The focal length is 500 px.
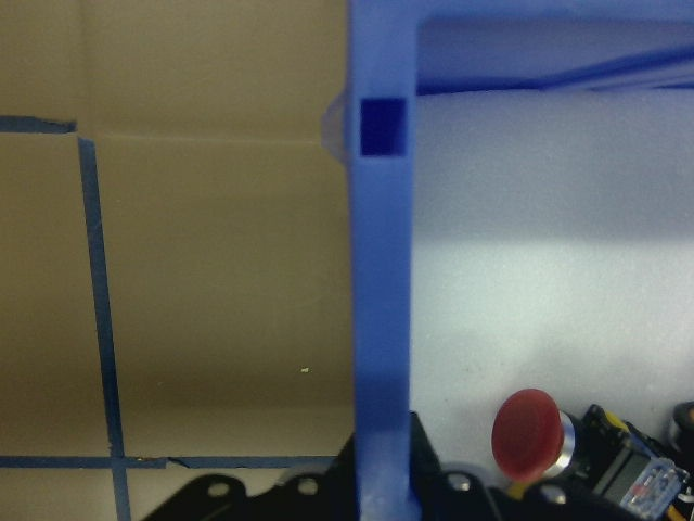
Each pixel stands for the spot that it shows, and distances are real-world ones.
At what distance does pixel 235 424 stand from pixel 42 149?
0.23 metres

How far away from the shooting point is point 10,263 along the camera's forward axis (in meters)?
0.33

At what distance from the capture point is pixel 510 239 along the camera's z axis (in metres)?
0.30

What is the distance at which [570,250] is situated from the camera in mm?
302

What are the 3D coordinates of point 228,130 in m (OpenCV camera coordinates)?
(-0.077, -0.081, 0.315)

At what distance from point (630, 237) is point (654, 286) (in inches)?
1.46

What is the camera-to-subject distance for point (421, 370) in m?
0.32

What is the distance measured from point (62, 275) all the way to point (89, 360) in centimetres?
6.3

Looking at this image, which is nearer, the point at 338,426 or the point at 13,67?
the point at 13,67

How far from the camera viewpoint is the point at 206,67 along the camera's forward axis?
1.004 ft

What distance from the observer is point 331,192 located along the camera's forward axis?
0.33m

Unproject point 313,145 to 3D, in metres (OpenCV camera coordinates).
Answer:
(-0.024, -0.073, 0.320)

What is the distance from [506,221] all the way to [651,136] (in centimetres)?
9.3

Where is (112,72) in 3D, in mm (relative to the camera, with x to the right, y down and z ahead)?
(-145, -114, 304)

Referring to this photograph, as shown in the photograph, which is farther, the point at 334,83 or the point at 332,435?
the point at 332,435

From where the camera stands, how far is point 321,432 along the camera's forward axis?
0.37 m

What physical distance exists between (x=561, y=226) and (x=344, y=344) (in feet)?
0.53

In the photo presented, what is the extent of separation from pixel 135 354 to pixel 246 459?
113 millimetres

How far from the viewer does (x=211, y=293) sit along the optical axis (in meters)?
0.34

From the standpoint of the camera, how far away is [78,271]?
13.07 inches
